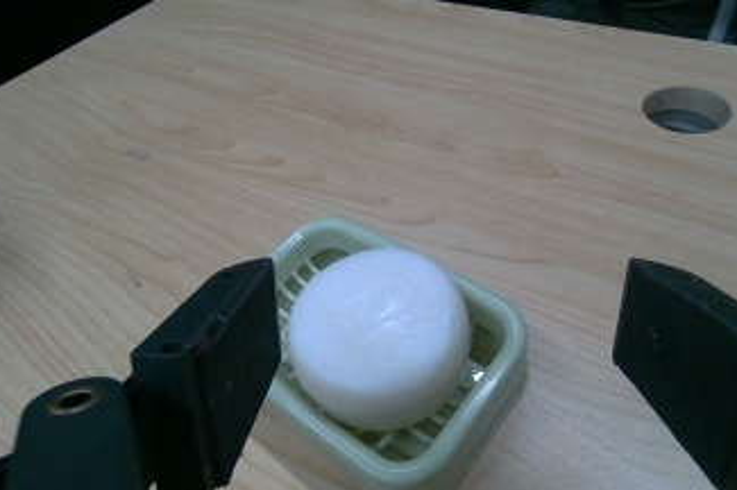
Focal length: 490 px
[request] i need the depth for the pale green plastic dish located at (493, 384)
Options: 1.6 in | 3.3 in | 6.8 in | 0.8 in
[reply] 6.8 in
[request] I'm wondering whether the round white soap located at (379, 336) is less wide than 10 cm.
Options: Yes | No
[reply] Yes
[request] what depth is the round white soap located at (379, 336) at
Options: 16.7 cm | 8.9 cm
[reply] 16.7 cm
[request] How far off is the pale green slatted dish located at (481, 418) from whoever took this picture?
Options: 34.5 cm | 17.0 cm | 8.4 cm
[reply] 17.0 cm
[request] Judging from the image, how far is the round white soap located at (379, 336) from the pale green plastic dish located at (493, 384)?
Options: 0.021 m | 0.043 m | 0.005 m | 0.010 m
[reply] 0.043 m
